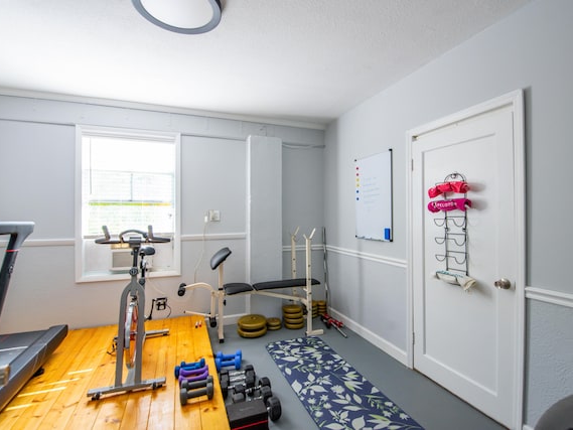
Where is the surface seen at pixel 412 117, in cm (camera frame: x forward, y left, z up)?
(244, -109, 84)

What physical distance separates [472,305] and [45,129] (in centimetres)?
415

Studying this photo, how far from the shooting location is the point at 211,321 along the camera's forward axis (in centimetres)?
301

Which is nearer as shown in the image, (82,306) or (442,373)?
(442,373)

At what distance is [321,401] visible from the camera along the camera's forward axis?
204 cm

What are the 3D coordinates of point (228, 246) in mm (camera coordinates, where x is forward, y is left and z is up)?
(3536, 719, -386)

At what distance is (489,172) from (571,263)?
664 mm

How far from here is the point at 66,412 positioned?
1784mm

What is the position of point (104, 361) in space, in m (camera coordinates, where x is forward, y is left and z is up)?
(2.39, 1.51, -1.21)

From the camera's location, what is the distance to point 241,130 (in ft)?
11.8

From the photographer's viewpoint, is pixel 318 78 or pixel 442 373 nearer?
pixel 442 373

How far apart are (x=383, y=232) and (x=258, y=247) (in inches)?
59.1

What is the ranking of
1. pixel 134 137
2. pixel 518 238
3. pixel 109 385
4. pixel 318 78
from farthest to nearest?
1. pixel 134 137
2. pixel 318 78
3. pixel 109 385
4. pixel 518 238

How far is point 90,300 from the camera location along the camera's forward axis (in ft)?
9.98

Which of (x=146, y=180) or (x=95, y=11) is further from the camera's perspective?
(x=146, y=180)

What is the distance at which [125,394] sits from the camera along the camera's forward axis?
1965mm

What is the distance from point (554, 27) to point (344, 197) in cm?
222

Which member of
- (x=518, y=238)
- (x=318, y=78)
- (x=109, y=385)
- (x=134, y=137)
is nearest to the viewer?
(x=518, y=238)

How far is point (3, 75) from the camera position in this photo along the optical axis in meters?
2.54

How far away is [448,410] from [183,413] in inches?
68.8

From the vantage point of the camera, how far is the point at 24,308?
9.34 feet

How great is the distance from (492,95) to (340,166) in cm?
186

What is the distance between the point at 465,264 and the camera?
2.02 m
